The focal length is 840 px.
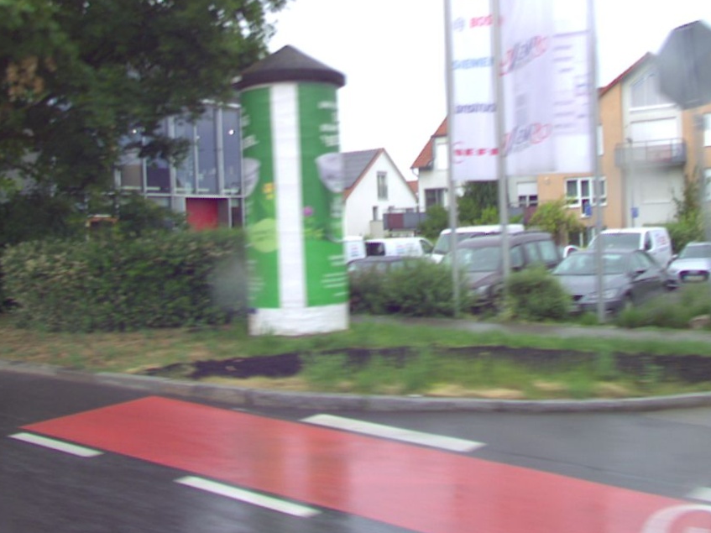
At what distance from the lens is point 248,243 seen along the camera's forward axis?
989 cm

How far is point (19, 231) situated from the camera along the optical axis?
1375cm

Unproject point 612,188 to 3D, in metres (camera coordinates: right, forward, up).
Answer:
(13.81, 45.58, 4.13)

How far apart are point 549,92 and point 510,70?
1031 mm

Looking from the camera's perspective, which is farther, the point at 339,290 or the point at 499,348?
the point at 339,290

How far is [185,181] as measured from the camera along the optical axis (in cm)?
3028

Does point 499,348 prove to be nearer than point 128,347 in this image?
Yes

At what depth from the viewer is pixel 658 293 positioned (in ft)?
47.3

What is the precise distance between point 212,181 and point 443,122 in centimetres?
1790

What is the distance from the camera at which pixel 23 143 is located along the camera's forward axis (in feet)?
52.2

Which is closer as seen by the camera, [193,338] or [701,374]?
[701,374]

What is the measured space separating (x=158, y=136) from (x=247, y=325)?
11.9ft

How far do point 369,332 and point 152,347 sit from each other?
2529 mm

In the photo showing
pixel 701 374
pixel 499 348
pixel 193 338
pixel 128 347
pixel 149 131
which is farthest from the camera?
pixel 149 131

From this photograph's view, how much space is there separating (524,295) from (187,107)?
6.34 meters

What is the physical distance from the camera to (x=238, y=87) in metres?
10.4

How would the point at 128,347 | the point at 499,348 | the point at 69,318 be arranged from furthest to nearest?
the point at 69,318 → the point at 128,347 → the point at 499,348

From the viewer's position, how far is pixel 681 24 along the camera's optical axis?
9.12 metres

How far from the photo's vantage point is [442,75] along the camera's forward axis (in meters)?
15.1

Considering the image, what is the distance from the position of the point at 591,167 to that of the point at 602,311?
2.27m

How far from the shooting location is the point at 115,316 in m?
10.9

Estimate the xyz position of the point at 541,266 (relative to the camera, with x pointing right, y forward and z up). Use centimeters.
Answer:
(315, 1443, 1)

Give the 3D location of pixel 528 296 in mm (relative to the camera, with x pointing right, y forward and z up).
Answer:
(2902, 14253, -494)
